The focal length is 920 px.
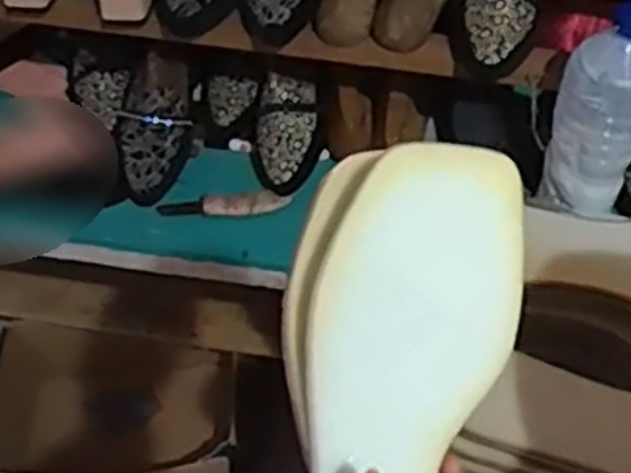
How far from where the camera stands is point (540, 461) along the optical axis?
0.513 m

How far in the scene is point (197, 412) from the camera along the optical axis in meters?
1.461

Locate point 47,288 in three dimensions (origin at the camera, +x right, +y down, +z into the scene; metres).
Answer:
(-0.400, 0.078, 1.389)

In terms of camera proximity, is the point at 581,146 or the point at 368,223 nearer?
the point at 368,223

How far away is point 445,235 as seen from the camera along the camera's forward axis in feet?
1.207

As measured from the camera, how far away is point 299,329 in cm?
36.7

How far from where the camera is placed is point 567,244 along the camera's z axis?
0.580m

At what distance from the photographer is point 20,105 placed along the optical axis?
1132 millimetres

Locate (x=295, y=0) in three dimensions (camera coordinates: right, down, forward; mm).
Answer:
(-20, -230, 888)

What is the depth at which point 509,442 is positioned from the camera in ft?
1.670

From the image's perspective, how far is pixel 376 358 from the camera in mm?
360

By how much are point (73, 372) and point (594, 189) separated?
35.94 inches

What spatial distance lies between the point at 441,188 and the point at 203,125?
80.3 centimetres

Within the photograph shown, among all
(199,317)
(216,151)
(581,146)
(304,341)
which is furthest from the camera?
(199,317)

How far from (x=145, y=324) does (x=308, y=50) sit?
0.647m

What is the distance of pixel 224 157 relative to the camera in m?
1.096

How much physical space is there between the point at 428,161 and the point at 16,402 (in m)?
1.242

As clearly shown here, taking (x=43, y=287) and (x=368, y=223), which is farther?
(x=43, y=287)

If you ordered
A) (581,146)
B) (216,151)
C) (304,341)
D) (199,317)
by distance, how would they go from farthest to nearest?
(199,317)
(216,151)
(581,146)
(304,341)

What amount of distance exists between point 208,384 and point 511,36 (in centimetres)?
80.8

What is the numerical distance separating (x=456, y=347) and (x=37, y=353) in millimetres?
1190

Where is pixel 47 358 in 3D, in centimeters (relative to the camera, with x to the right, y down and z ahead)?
(-41.6, 18.9, 144.8)

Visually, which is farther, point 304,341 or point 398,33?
point 398,33
